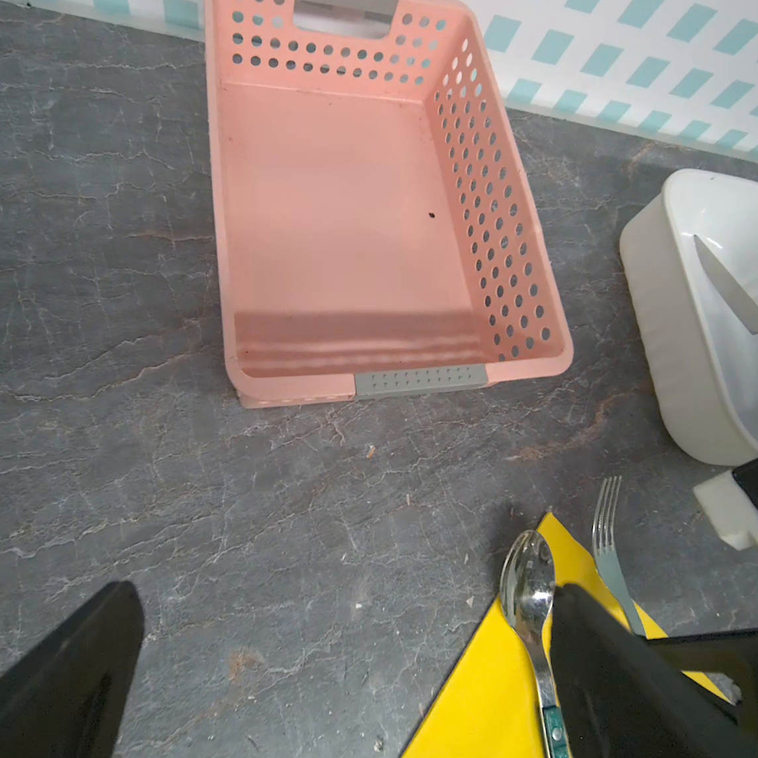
**distance left right from fingers to the white tub at pixel [661, 304] (cm)?**
right 28 cm

**I need the approach-axis distance from the fingertips to the white tub at pixel [661, 304]. Use cm.**
about 29 cm

